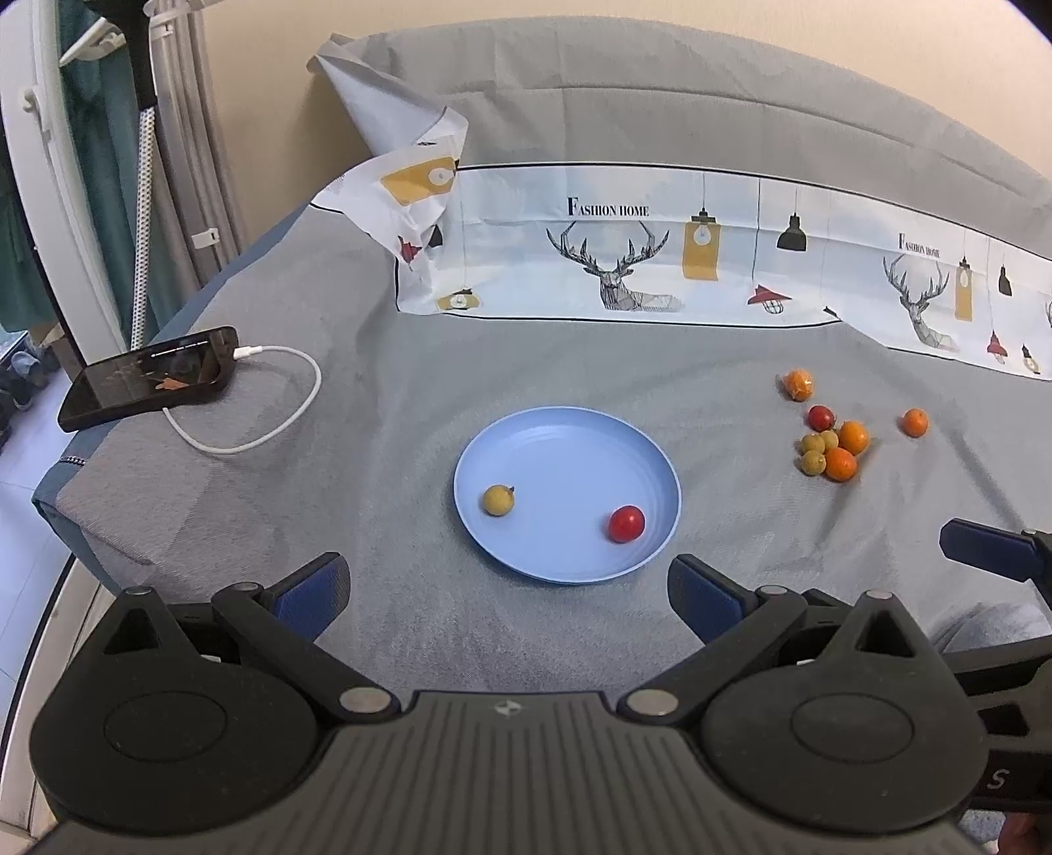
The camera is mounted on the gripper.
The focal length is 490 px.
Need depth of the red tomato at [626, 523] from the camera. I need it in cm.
38.9 centimeters

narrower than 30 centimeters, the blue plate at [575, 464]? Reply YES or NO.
YES

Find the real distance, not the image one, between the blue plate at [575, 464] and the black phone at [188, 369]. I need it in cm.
34.5 centimeters

